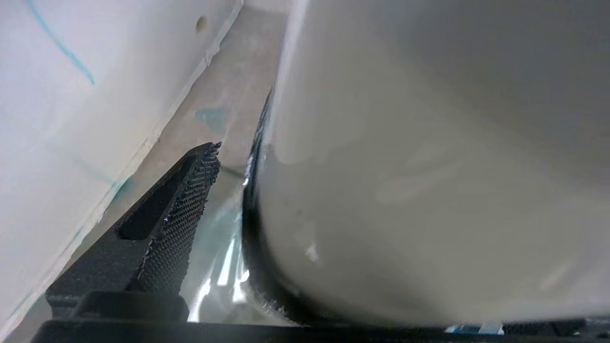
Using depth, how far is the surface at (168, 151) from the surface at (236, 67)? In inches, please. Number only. 4.0
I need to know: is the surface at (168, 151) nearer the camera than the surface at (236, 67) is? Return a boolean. True
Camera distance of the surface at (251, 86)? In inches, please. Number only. 11.0
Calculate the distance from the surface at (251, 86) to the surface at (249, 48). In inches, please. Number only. 1.8
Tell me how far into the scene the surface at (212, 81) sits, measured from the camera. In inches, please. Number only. 11.0
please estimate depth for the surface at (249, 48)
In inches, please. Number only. 11.6
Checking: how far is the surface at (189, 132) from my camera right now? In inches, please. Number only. 10.1
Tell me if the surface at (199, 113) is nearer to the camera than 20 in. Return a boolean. True
